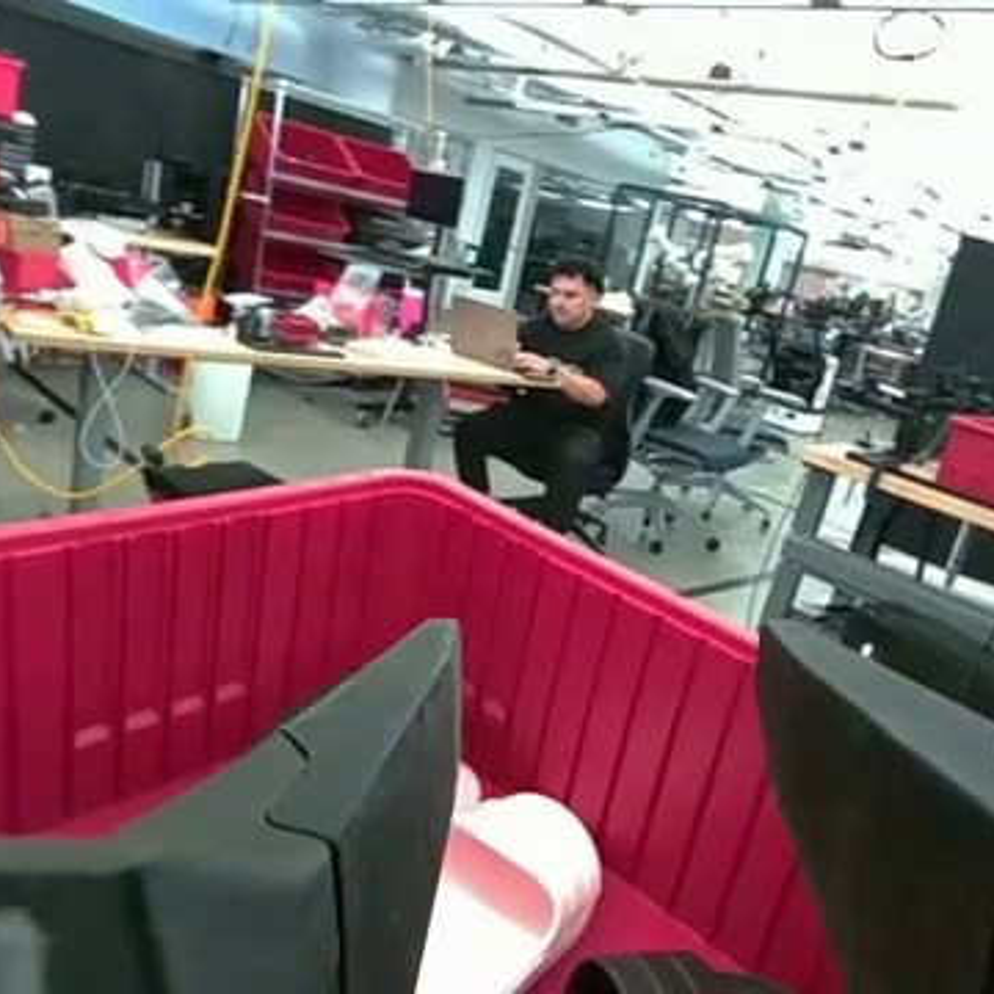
the pink slide located at (520,884) horizontal offset from tool tip (cm; count left as positive)	1.1
wrist-cam vertical offset from the gripper's centerline to the pink slide located at (520,884) (cm; count up as positive)	-32.7
the pink slide located at (520,884) forward distance from tips along the tool axis (cm)	30.2
